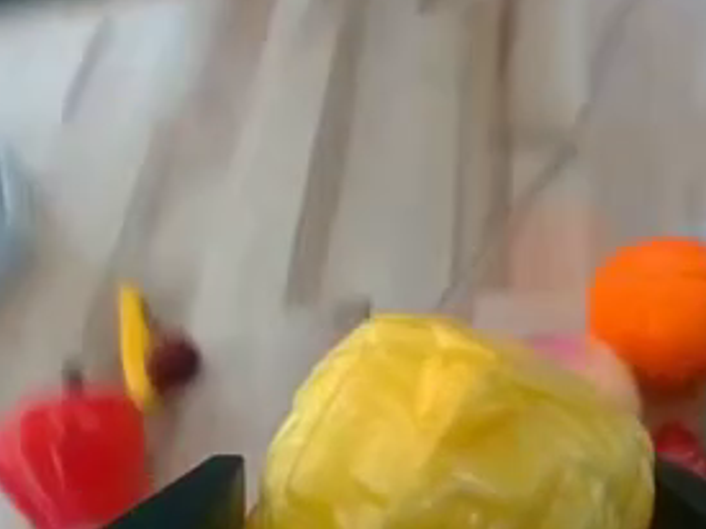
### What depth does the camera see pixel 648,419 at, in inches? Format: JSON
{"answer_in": 10.9}

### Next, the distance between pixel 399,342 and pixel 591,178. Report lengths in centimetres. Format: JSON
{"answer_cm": 28.3}

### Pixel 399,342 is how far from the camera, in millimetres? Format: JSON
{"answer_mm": 94}

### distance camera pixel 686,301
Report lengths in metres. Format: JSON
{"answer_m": 0.264}

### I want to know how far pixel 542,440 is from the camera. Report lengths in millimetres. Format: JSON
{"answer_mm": 84}

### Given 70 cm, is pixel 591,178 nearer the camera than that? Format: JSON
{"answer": true}

